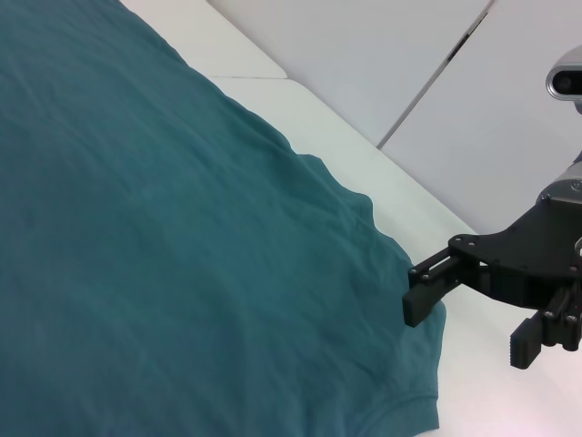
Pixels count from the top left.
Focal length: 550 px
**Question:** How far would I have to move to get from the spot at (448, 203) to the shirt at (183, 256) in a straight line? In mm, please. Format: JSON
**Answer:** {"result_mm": 538}

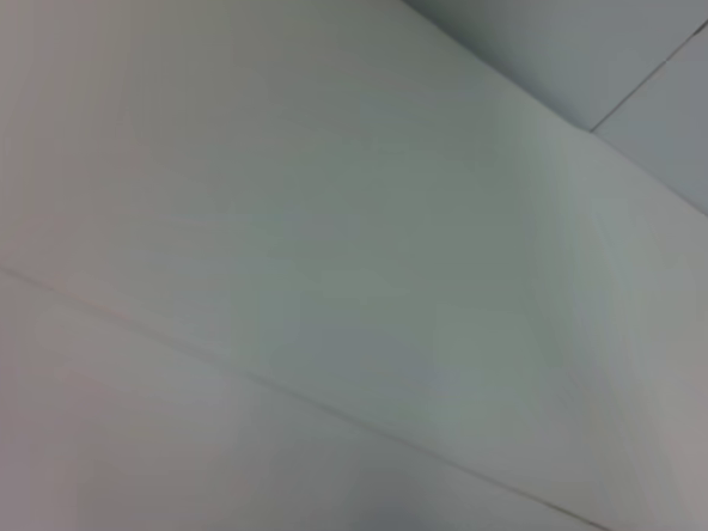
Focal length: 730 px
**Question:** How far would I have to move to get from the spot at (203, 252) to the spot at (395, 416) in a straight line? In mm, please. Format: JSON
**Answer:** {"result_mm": 122}

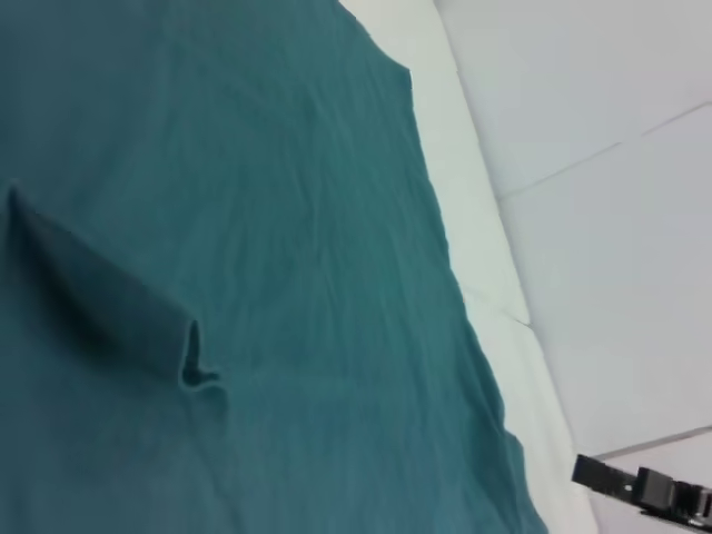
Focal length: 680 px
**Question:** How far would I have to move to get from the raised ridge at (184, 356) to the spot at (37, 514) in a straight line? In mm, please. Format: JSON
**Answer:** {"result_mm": 69}

